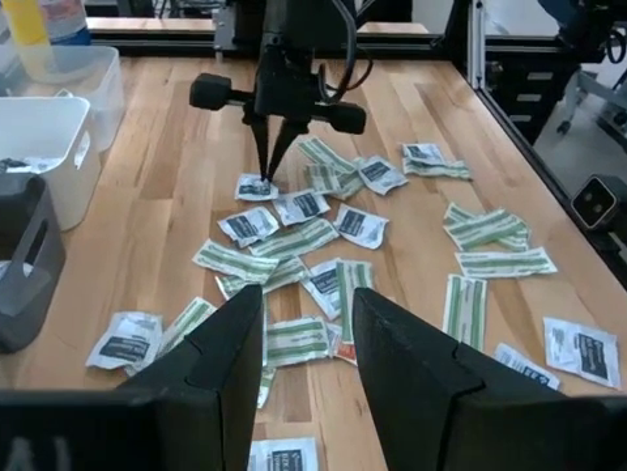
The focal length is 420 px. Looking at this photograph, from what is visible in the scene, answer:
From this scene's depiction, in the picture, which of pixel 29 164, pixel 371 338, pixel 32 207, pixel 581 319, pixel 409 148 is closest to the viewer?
pixel 371 338

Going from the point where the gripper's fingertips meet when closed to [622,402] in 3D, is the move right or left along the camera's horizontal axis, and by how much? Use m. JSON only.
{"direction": "right", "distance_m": 0.027}

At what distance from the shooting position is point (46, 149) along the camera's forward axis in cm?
46.8

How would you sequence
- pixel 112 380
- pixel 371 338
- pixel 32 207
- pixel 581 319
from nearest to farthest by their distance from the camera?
pixel 371 338 < pixel 112 380 < pixel 32 207 < pixel 581 319

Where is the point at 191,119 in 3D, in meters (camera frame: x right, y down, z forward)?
(-0.172, -0.162, 0.580)

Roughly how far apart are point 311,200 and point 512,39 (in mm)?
604

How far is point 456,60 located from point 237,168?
489 millimetres

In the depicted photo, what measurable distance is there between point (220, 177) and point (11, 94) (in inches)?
14.32

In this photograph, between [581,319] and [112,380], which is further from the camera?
[581,319]

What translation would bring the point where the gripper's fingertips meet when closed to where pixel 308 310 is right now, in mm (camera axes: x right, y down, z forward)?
(-5, 46, 263)

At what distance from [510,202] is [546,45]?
49.5cm

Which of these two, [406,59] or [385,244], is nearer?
[385,244]

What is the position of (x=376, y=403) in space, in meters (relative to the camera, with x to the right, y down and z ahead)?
(0.013, 0.035, 0.090)

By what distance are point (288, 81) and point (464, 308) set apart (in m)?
0.268

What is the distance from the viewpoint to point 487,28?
0.804m

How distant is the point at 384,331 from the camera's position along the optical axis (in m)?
0.084

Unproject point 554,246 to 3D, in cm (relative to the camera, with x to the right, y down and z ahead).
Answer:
(25.0, 1.2, 46.1)

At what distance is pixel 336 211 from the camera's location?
0.471 m

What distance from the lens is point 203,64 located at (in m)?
0.708

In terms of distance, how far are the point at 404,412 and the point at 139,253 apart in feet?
1.227

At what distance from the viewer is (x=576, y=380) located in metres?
0.354

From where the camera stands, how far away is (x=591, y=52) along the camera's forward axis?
82.4cm

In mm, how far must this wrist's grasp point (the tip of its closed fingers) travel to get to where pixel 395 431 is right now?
37

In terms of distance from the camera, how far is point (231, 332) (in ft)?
0.253

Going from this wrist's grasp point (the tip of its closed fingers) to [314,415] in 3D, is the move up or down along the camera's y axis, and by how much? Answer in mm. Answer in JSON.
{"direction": "down", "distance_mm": 112}

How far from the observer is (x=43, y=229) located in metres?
0.336
